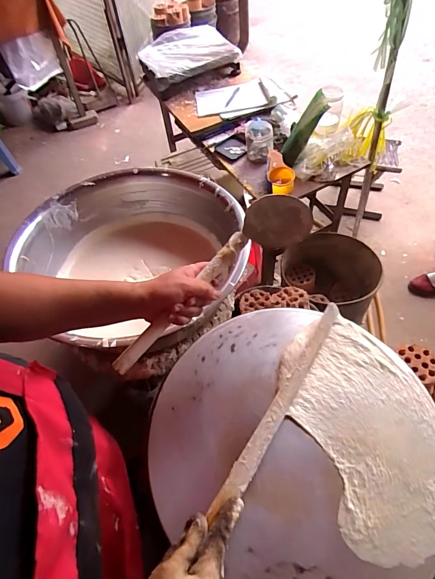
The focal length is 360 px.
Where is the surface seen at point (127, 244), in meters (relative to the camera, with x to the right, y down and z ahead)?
(-0.275, -0.138, 1.096)

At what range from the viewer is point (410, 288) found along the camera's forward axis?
1.59 meters

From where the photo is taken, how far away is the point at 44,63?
226.7 cm

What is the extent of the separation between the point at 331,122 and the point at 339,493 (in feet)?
3.41

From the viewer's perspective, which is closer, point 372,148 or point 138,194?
point 138,194

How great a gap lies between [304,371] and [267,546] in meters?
0.21

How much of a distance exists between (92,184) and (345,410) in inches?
34.16

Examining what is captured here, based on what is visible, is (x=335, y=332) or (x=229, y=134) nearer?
(x=335, y=332)

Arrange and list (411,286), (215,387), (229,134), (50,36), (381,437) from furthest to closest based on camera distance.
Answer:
(50,36), (411,286), (229,134), (215,387), (381,437)

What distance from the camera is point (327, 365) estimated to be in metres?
0.53

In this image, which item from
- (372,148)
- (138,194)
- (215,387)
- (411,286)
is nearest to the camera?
(215,387)

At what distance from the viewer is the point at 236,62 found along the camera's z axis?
1.46 meters

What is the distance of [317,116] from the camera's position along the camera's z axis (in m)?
1.01

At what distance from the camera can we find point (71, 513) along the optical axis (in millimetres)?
293

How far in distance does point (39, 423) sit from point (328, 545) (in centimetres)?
34.5

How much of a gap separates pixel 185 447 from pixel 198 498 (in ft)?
0.21

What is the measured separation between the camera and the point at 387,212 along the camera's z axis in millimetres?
1956

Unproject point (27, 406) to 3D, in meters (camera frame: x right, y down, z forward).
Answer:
(-0.158, 0.097, 0.301)

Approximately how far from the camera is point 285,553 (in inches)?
16.32

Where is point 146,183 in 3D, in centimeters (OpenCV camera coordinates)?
(-20.4, -30.8, 102.6)

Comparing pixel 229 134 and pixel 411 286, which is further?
pixel 411 286

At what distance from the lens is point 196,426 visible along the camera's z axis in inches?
19.98

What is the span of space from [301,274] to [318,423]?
80.6cm
